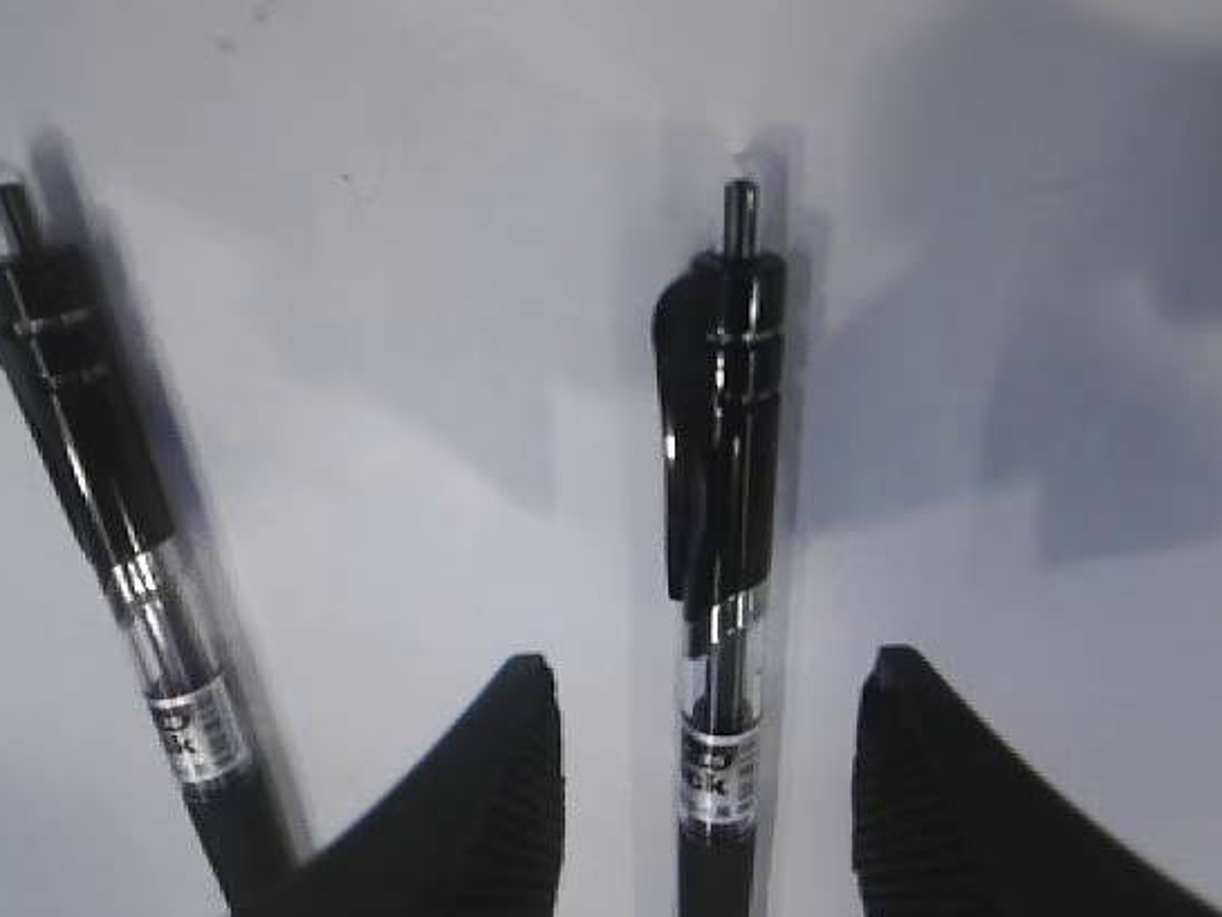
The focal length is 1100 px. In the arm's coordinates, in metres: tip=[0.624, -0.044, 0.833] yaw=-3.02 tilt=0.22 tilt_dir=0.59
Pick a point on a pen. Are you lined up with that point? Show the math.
Pen: pixel (718, 339)
Going straight down, the gripper lands at: (732, 562)
Error right in the image ≈ -0.002 m
Error up in the image ≈ 0.030 m
Image right, in the arm's axes = (cos(yaw), sin(yaw)) = (cos(-3.02), sin(-3.02)) = (-0.993, -0.121)
Image up, in the arm's axes = (-sin(yaw), cos(yaw)) = (0.121, -0.993)
Move = error right · image right + error up · image up = -0.002 · (-0.993, -0.121) + 0.030 · (0.121, -0.993) = (0.006, -0.030) m
Target = tip + move = (0.624, -0.044) + (0.006, -0.030) = (0.630, -0.074) m
Distance to move = √(0.006² + (-0.030)²) = 0.031 m
Lined up (within 0.02 m)? 0.031 ≥ 0.02, so no
